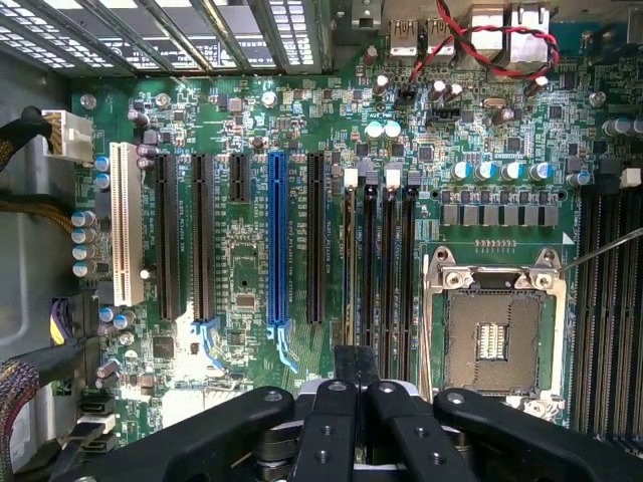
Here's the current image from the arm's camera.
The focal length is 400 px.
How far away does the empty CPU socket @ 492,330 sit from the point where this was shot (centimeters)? About 21.1 centimetres
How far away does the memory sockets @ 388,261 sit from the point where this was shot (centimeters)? About 20.9 centimetres
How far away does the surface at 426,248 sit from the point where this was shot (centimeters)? About 21.0 centimetres
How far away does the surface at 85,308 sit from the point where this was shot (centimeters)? About 20.8 centimetres
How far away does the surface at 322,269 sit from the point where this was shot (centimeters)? About 20.9 centimetres
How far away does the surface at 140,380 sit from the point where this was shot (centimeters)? About 22.3 centimetres
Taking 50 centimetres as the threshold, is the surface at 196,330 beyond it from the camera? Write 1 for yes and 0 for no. 0
